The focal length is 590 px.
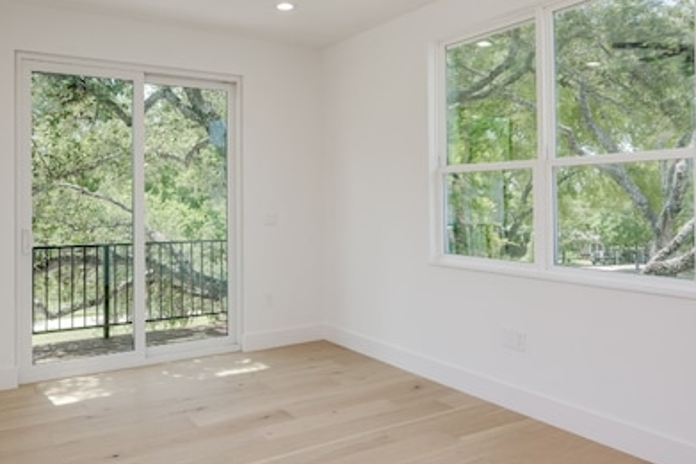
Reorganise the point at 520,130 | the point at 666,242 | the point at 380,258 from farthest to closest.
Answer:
the point at 380,258 > the point at 520,130 > the point at 666,242

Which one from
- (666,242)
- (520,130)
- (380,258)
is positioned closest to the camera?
(666,242)

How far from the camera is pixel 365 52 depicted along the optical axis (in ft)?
15.4

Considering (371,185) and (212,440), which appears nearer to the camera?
(212,440)

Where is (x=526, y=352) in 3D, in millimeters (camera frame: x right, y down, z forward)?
(1015, 689, 3567)

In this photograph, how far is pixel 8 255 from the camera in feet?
12.6

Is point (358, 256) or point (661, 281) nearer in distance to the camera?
point (661, 281)

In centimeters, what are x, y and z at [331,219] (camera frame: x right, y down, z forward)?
(-15, -11, 517)

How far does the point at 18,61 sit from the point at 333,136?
2.48 m

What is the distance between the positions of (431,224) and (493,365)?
1.00 m

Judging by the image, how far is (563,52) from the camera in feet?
11.1

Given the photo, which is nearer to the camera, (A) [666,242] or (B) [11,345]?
(A) [666,242]

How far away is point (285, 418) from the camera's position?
3.41 metres

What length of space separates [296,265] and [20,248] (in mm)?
2165

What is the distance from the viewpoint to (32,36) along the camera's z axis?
3824mm

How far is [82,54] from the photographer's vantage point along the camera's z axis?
13.2ft

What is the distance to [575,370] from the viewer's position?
3.31 metres

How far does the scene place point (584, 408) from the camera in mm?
3271

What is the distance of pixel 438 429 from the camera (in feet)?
10.9

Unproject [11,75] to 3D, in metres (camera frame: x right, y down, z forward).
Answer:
(-2.26, -1.05, 3.78)

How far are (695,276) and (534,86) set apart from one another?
1337mm

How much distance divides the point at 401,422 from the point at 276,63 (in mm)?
3051

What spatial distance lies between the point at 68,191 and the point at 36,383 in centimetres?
133
